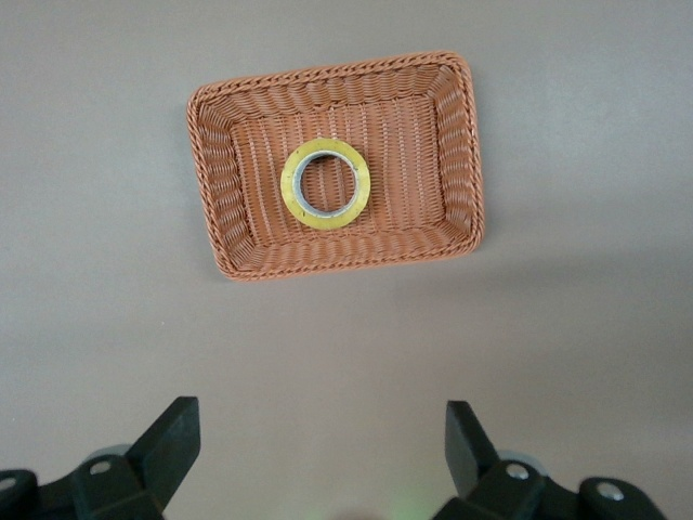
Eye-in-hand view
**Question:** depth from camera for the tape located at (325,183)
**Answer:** Maybe 57.9cm.

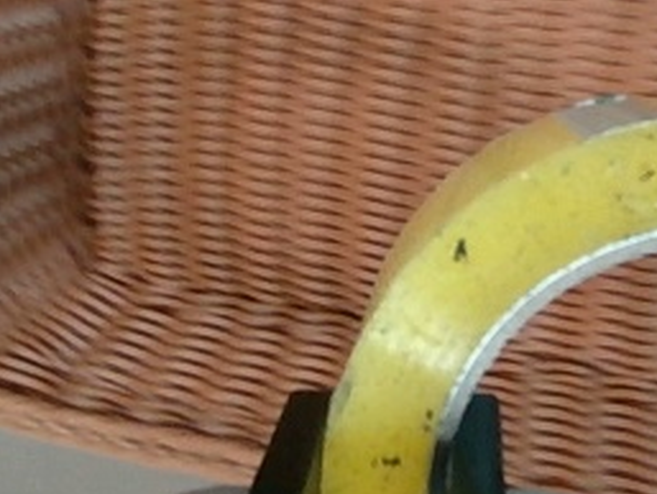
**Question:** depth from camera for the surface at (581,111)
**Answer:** Maybe 14.9cm.

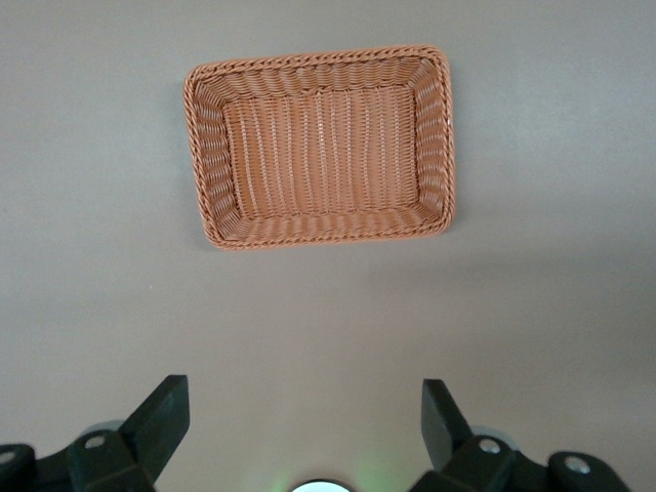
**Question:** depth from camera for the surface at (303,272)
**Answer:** Maybe 62.0cm.

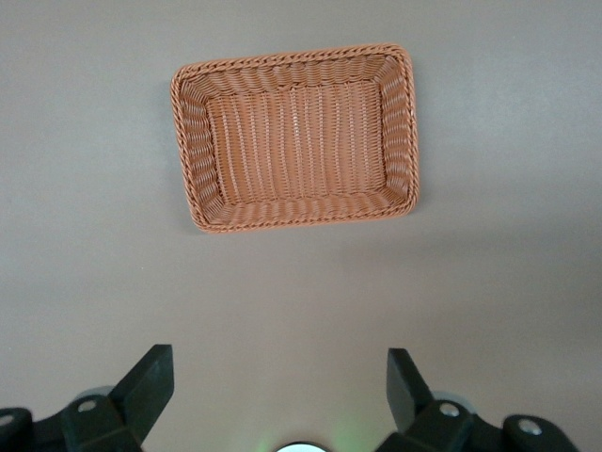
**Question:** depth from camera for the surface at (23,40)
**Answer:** Maybe 56.4cm.

